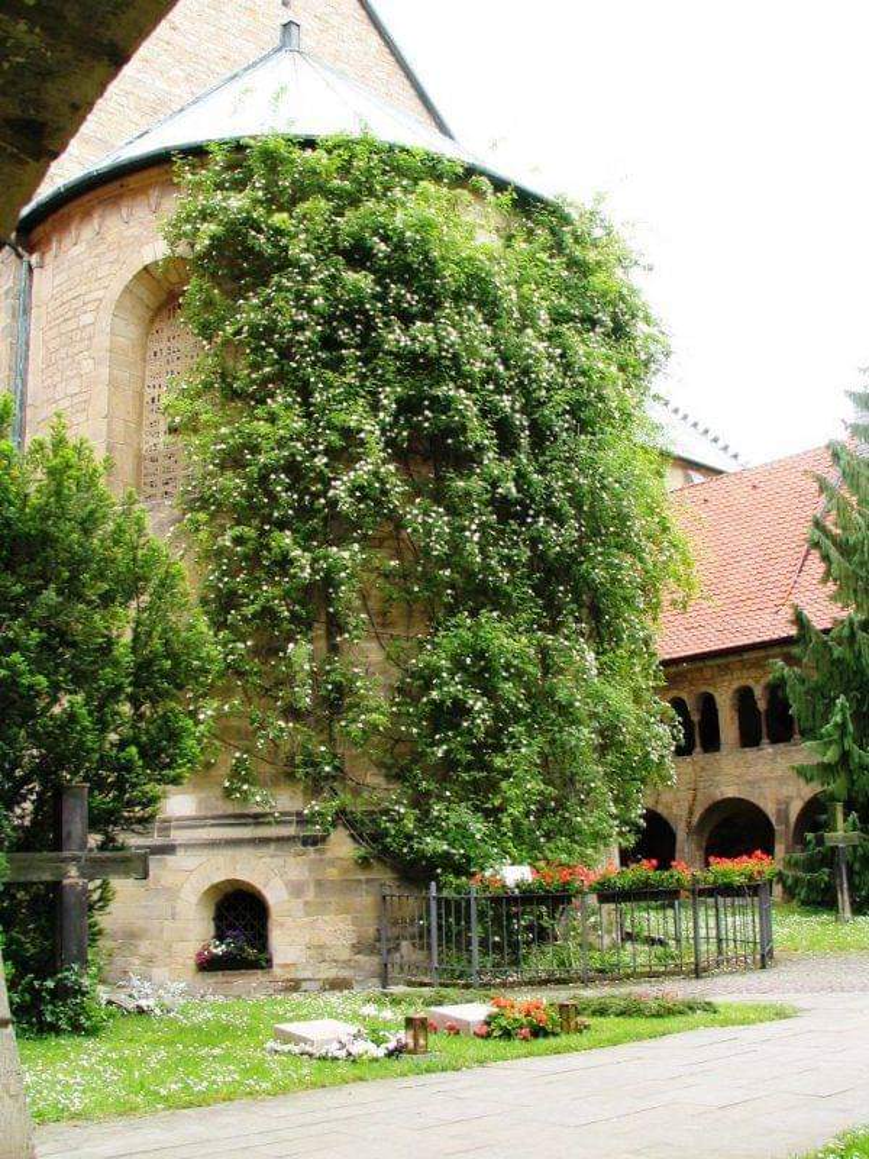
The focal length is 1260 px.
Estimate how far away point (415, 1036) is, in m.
7.730
